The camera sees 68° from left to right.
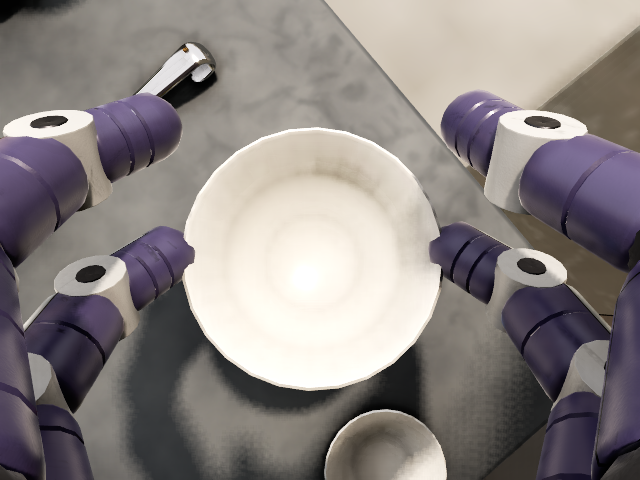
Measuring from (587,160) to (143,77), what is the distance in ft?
1.062

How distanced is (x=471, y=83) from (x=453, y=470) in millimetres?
996

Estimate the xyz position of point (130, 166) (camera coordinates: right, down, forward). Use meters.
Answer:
(-0.066, -0.026, 0.167)

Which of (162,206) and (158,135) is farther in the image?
(162,206)

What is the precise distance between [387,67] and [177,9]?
33.20 inches

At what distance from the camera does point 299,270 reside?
0.858ft

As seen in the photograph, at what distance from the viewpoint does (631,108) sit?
392 mm

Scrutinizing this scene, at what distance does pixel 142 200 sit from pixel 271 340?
171mm

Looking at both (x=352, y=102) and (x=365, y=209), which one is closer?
(x=365, y=209)

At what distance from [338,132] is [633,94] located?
0.993ft

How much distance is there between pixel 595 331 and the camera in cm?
15.3

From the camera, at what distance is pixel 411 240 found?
0.232 meters

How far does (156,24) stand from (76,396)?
30.5 centimetres

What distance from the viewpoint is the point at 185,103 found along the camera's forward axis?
356 mm

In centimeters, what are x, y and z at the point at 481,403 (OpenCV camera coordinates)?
(11.4, 11.5, 33.6)

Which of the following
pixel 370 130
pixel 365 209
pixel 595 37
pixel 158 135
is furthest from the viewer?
pixel 595 37

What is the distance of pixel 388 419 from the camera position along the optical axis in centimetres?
31.8

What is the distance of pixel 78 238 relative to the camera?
13.47 inches

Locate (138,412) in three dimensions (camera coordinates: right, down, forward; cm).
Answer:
(-12.5, 11.9, 32.9)

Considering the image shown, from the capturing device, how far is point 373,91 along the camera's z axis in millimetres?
361

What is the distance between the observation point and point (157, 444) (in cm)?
32.7

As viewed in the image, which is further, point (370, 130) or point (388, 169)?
point (370, 130)

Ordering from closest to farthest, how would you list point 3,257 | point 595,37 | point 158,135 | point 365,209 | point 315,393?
point 3,257
point 158,135
point 365,209
point 315,393
point 595,37
